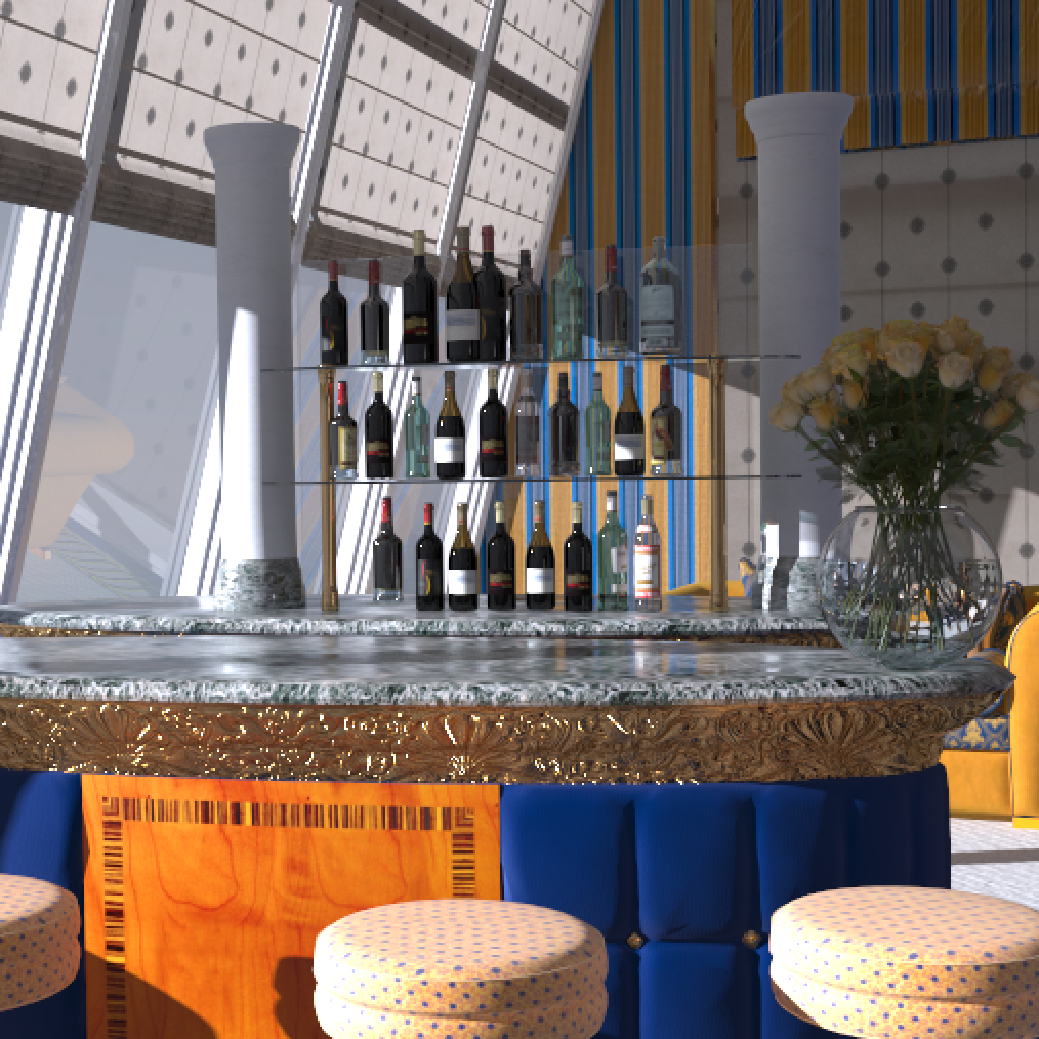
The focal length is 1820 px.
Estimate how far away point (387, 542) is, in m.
4.10
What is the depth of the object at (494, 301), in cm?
406.8
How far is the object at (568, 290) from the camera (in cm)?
399.2
